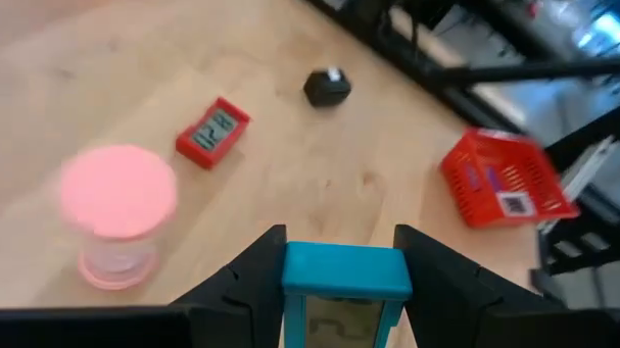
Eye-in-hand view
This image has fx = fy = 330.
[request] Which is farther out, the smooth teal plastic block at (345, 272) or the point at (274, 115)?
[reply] the point at (274, 115)
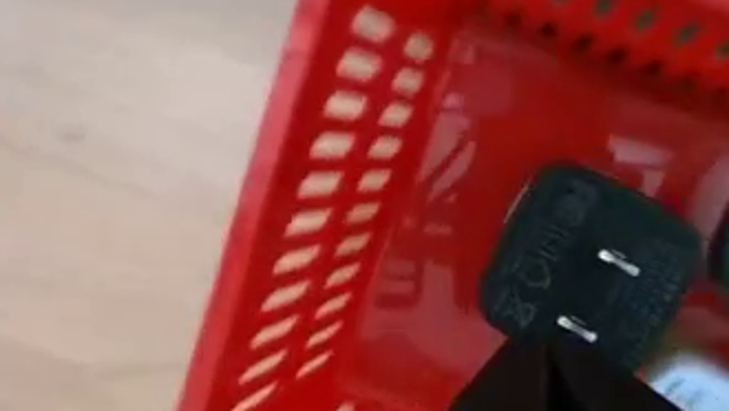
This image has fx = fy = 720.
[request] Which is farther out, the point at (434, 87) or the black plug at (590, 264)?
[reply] the point at (434, 87)
